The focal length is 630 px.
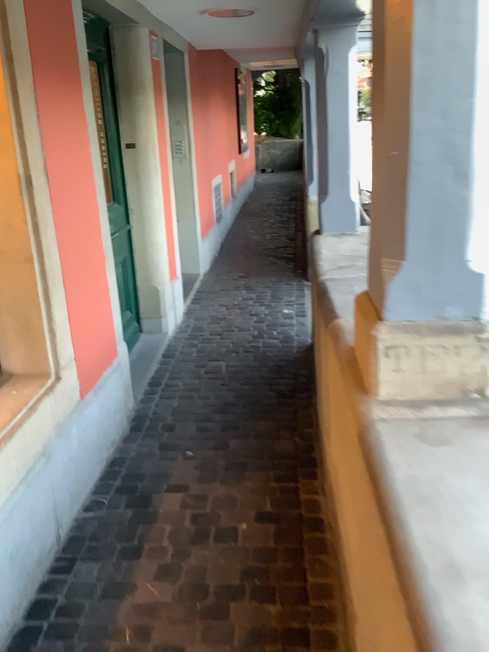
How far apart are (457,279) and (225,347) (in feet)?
8.74

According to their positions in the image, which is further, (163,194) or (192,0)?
(163,194)

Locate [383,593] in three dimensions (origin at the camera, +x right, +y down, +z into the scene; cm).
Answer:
(30, 57, 135)

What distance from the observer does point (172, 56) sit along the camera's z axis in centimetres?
470

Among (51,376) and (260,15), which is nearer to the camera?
(51,376)

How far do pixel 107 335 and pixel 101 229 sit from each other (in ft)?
1.60

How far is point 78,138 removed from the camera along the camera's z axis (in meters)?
2.49

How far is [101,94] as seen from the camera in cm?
370

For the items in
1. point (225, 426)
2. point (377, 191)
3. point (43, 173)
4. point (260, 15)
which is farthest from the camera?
point (260, 15)

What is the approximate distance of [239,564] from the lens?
2044 mm

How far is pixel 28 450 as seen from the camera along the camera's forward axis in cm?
199

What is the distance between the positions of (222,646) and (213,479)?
0.86m

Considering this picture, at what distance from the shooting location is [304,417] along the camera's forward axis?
305 centimetres

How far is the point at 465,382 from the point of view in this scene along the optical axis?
1481 mm

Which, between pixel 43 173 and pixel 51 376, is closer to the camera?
pixel 43 173

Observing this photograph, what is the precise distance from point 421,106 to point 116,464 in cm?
194

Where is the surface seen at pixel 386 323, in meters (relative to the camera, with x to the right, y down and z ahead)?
(0.34, -0.01, 1.48)

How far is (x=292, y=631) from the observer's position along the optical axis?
69.5 inches

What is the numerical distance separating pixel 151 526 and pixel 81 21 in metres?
2.09

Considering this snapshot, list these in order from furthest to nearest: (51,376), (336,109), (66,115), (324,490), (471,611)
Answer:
1. (336,109)
2. (66,115)
3. (51,376)
4. (324,490)
5. (471,611)

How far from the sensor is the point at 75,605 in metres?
1.90

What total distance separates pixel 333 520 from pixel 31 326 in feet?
4.00

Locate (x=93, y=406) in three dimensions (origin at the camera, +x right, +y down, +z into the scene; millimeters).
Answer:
(-623, 329, 2583)
